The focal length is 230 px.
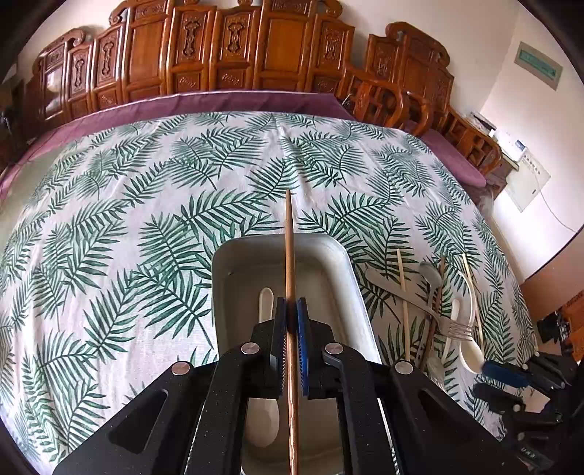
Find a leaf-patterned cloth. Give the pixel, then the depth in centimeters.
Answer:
(110, 227), 23.1 centimeters

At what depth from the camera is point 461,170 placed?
2.635 ft

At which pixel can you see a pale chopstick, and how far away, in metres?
(404,303), 0.245 metres

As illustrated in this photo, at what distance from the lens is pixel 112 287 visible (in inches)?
7.52

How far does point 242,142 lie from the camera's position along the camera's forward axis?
377 millimetres

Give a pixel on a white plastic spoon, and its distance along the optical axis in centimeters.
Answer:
[265,300], 21.6 centimeters

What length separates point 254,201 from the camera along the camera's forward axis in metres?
0.295

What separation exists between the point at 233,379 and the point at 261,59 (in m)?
1.204

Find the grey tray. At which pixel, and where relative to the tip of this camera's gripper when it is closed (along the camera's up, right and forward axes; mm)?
[348, 271], offset (14, 52, 70)

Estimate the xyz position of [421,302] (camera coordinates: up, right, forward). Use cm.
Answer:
(-7.0, 16.9, 25.2)

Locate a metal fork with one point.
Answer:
(456, 329)

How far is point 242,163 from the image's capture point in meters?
0.339

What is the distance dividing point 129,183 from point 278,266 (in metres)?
0.278

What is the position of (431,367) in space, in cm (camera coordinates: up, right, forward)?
(-14.0, 16.7, 20.2)

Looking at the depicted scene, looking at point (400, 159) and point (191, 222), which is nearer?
point (191, 222)

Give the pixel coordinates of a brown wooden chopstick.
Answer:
(289, 256)

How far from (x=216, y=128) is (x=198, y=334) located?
398 millimetres

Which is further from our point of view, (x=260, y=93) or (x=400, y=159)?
(x=260, y=93)

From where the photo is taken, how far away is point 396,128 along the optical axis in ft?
2.096

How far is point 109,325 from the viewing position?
0.550 ft

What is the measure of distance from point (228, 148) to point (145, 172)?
15.2cm

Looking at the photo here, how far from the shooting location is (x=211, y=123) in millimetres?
410

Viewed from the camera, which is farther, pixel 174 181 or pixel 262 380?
pixel 174 181
